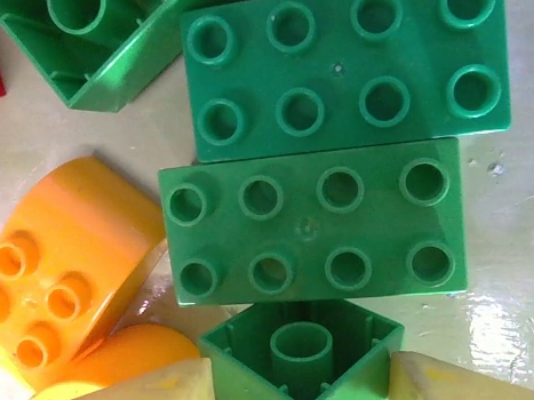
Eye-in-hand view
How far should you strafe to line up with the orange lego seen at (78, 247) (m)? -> 0.05m left to line up with the orange lego seen at (78, 247).
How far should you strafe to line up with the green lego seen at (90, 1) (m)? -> 0.05m left to line up with the green lego seen at (90, 1).
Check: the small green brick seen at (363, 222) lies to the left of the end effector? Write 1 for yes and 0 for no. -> 0
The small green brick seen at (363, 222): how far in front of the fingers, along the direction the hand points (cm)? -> Approx. 1cm.
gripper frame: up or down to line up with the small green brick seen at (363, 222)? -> To aim directly at the small green brick seen at (363, 222), the end effector must shift, in its own frame, up.
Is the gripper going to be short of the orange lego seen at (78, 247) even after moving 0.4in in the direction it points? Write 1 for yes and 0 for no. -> 1
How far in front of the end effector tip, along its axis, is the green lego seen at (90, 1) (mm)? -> 36mm forward.
